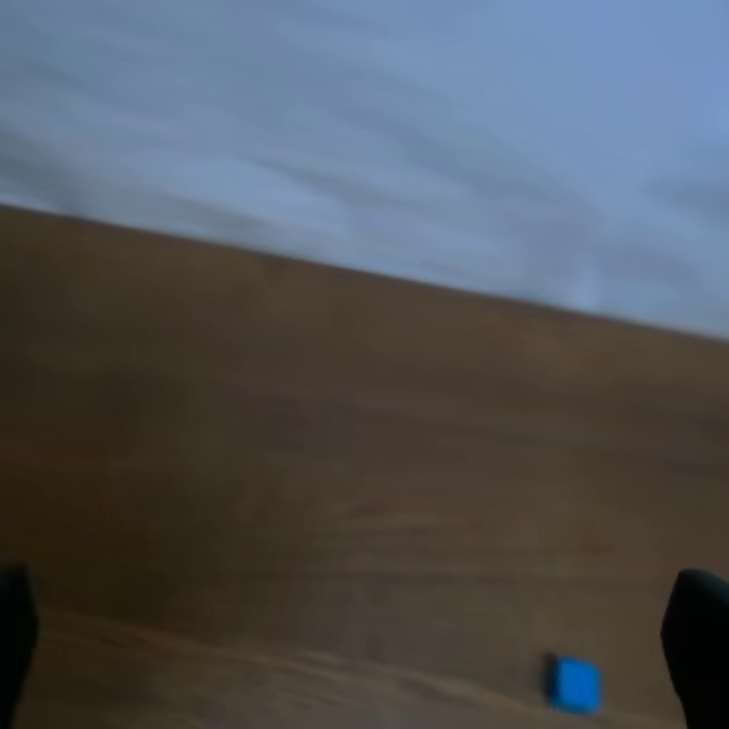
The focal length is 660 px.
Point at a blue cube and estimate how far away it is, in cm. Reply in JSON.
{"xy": [574, 681], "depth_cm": 44.6}
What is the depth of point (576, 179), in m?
0.574
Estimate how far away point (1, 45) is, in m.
0.535
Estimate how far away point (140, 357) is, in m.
0.587
